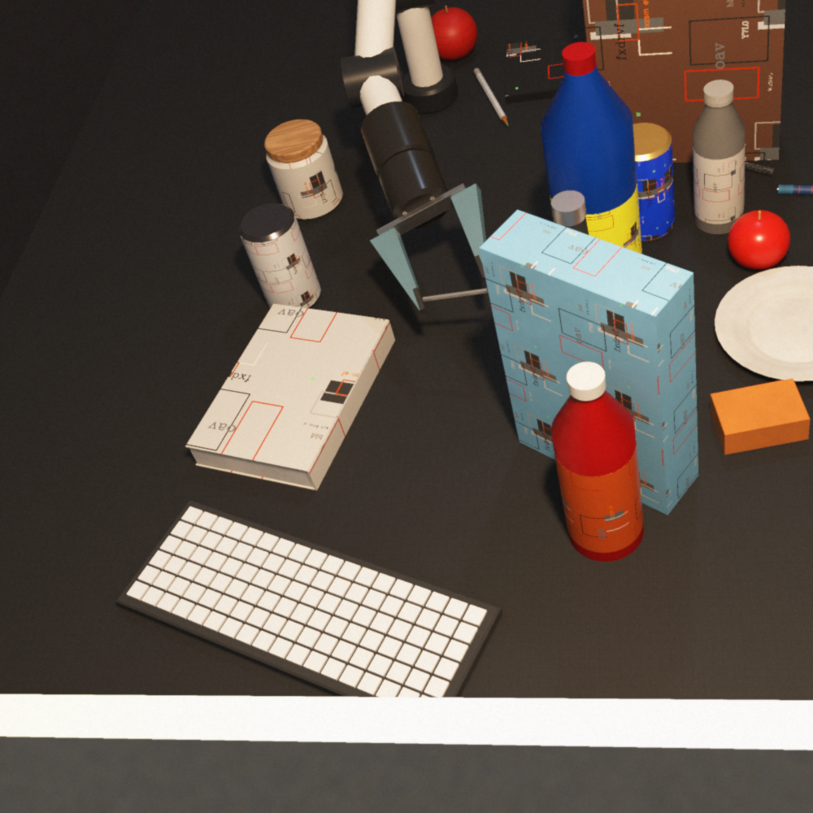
Prompt: Out of the book seen at <293, 395> and the pencil seen at <490, 95>, which is closer in?
Response: the book

Prompt: How big is the depth gap between the spot at <791, 40> and the bottle seen at <719, 161>? Round it.
Response: approx. 29 cm

Prompt: Find the distance between the spot at <137, 409> and the camera. Round it.
Response: approx. 131 cm

Prompt: Range to the battery seen at <795, 189>? Round it.
Response: approx. 131 cm

Prompt: Give me the depth of the spot at <289, 426>. Round it.
Response: approx. 120 cm

Prompt: what's the real distance the pencil seen at <490, 95> to the battery seen at <795, 189>
Round it.
Response: approx. 45 cm

Prompt: How far off is the spot at <361, 240> from whoever took this picture? Round it.
Response: approx. 143 cm

Prompt: I'd like the distance from the camera to the spot at <645, 190>. Round it.
Response: approx. 126 cm

